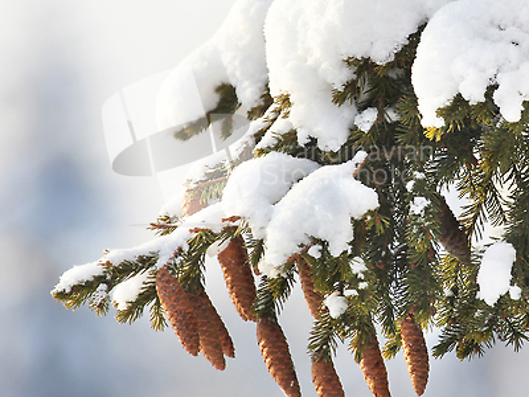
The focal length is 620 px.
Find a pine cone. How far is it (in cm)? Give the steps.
Pixel: (177, 310)
Endpoints: (160, 267), (196, 353)
Size in pixels = sqrt((196 - 160)^2 + (353 - 267)^2) = 93 px
Actual size ≈ 11.0 cm
Depth = focal length * actual size / size in pixels = 620 * 11.0 / 93 = 73.3 cm
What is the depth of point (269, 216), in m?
0.723
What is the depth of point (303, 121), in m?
0.853
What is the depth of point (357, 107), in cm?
86.7
